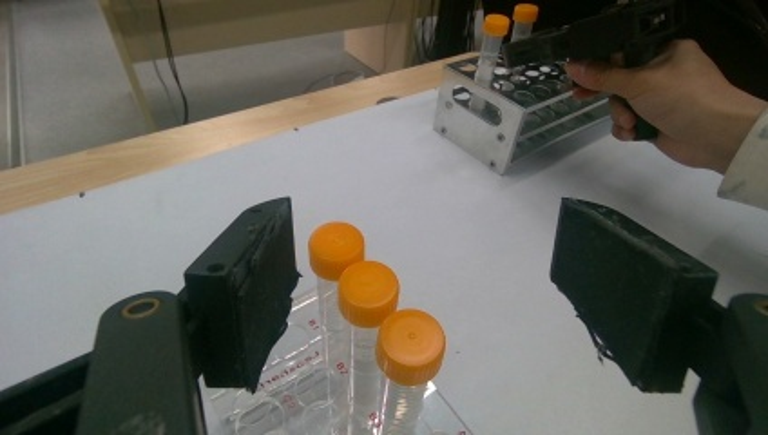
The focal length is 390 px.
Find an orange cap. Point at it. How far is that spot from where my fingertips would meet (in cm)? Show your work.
Where the fingertips would meet: pixel (419, 239), depth: about 11.2 cm
Orange cap: pixel (412, 336), depth: about 11.8 cm
Ahead = object depth - fingertip depth = 11.8 - 11.2 = 0.6 cm
Right of the fingertips: about -0.2 cm
Down from the fingertips: about 2.9 cm
Distance = sqrt(ahead^2 + right^2 + down^2) = sqrt(0.6^2 + (-0.2)^2 + 2.9^2) = 3.0 cm
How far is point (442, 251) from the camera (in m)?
0.306
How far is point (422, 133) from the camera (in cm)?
42.7
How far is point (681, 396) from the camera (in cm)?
23.3
